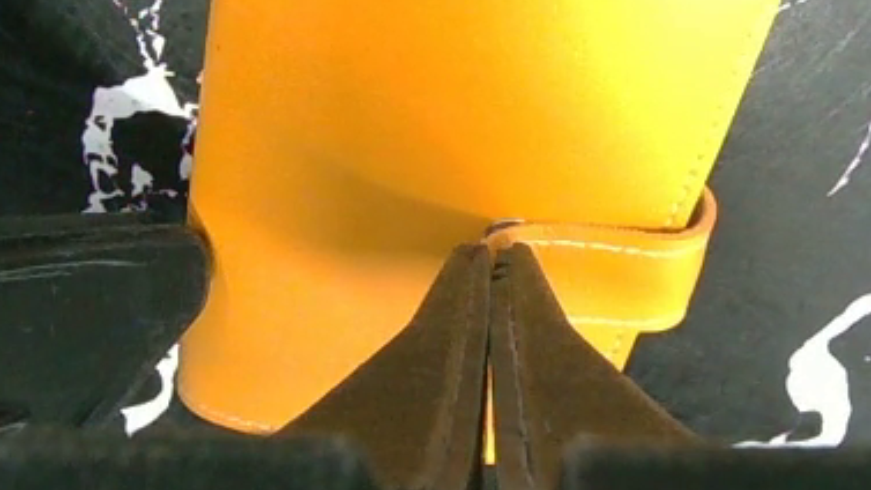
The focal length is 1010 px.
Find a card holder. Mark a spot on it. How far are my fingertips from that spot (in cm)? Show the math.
Where the fingertips would meet: at (490, 263), depth ≈ 14.9 cm
Card holder: at (490, 33), depth ≈ 13.3 cm
Forward = object depth - fingertip depth = 13.3 - 14.9 = -1.6 cm
Right of the fingertips ≈ 0.0 cm
Down from the fingertips ≈ -3.2 cm
Distance = sqrt(forward^2 + right^2 + down^2) = sqrt((-1.6)^2 + 0.0^2 + (-3.2)^2) = 3.6 cm
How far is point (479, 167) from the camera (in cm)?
14.4
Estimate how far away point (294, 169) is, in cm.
14.7
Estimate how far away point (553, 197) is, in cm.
14.8
